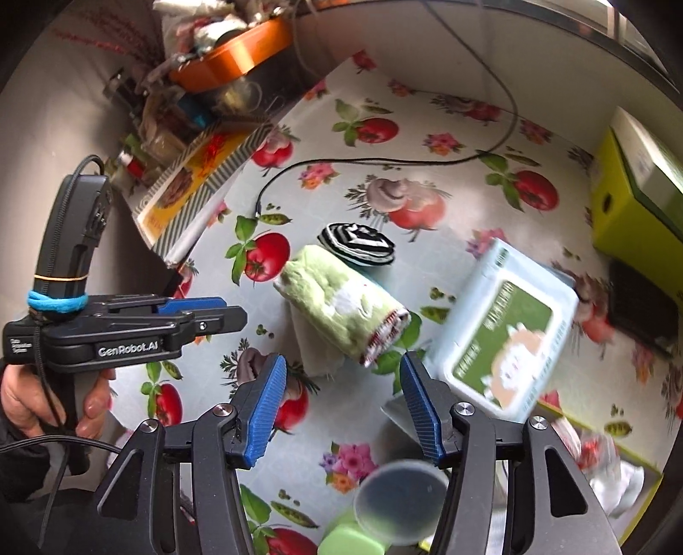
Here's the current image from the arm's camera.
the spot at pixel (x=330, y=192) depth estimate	32.5 centimetres
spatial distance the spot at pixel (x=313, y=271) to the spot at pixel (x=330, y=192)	15.4 centimetres
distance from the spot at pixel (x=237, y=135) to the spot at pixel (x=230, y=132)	4.2 centimetres
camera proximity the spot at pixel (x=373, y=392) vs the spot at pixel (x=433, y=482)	the spot at pixel (x=433, y=482)
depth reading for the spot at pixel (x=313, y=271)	22.0 centimetres
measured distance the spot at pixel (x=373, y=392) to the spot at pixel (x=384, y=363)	2.8 centimetres
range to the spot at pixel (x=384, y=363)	23.1 centimetres
